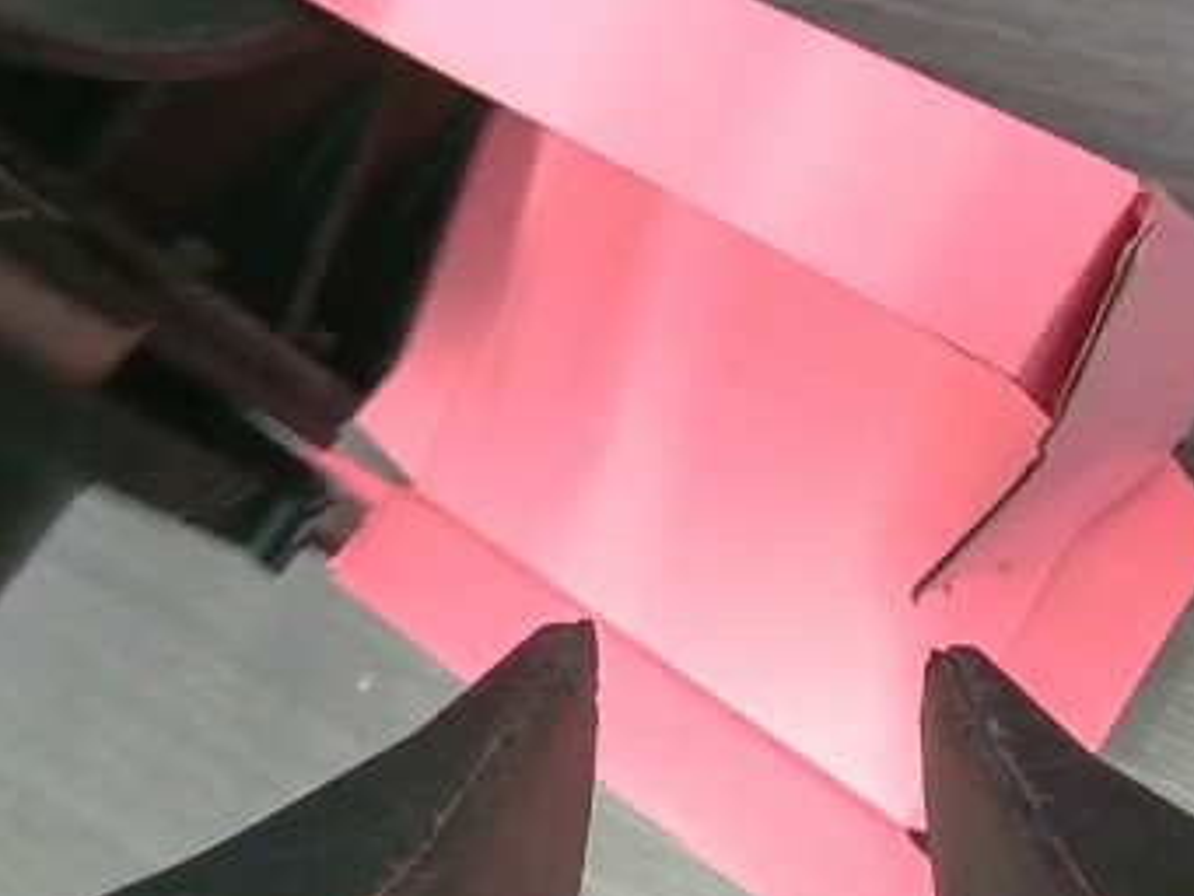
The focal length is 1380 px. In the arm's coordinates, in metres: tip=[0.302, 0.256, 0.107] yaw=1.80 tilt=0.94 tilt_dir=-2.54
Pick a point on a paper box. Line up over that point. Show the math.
Paper box: at (800, 376)
Spot straight below the gripper: (979, 602)
Offset right in the picture ≈ -0.033 m
Offset up in the picture ≈ 0.036 m
Picture right, in the arm's axes = (cos(yaw), sin(yaw)) = (cos(1.80), sin(1.80)) = (-0.227, 0.974)
Picture up, in the arm's axes = (-sin(yaw), cos(yaw)) = (-0.974, -0.227)
Move = offset right × picture right + offset up × picture up = -0.033 × (-0.227, 0.974) + 0.036 × (-0.974, -0.227) = (-0.028, -0.040) m
Goal = tip + move = (0.302, 0.256) + (-0.028, -0.040) = (0.274, 0.216) m
Distance to move = √((-0.028)² + (-0.040)²) = 0.049 m
Lined up before the move (within 0.02 m)? 0.049 ≥ 0.02, so no
